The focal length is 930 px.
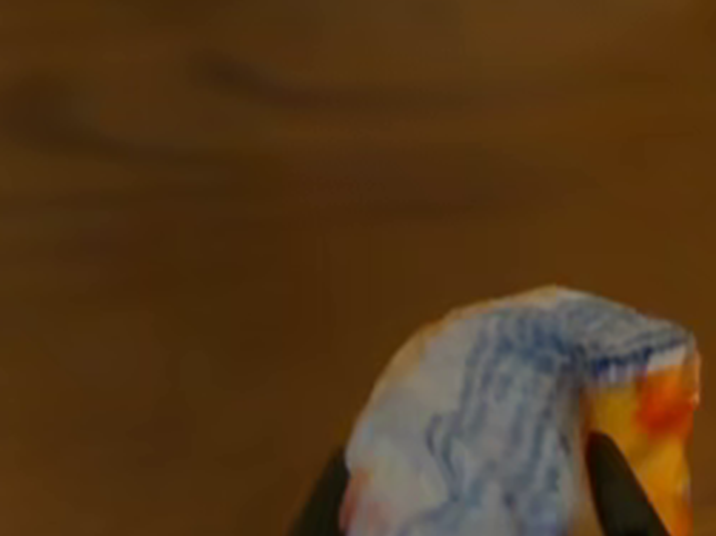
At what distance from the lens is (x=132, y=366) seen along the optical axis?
349mm

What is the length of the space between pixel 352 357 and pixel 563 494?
0.992ft

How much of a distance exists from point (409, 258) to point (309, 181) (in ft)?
0.174

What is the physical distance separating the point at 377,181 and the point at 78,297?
0.425 feet

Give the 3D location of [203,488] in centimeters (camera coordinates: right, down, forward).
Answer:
(-5.4, 7.8, 34.5)

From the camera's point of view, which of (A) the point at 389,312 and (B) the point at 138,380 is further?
(A) the point at 389,312

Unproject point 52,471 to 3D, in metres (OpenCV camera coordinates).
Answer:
(-0.102, 0.068, 0.333)

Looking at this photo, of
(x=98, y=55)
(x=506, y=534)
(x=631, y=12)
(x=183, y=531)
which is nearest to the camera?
(x=506, y=534)

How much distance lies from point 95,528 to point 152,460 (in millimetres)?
28

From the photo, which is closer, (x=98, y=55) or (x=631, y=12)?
(x=98, y=55)

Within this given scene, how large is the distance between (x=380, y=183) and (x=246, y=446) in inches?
4.83

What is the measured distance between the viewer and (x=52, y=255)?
352 mm

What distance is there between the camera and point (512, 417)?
0.076 m

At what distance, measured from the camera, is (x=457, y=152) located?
41.6 centimetres

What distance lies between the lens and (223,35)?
15.65 inches

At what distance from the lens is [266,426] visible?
357 mm

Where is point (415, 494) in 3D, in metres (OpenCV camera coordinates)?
(0.005, 0.017, 0.073)

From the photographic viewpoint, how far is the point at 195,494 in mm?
343

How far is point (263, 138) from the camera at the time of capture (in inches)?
15.34

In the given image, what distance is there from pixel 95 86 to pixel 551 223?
8.06 inches

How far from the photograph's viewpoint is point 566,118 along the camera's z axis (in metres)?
0.440

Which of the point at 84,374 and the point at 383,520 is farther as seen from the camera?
the point at 84,374

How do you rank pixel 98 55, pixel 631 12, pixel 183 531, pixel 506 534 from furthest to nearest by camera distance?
1. pixel 631 12
2. pixel 98 55
3. pixel 183 531
4. pixel 506 534
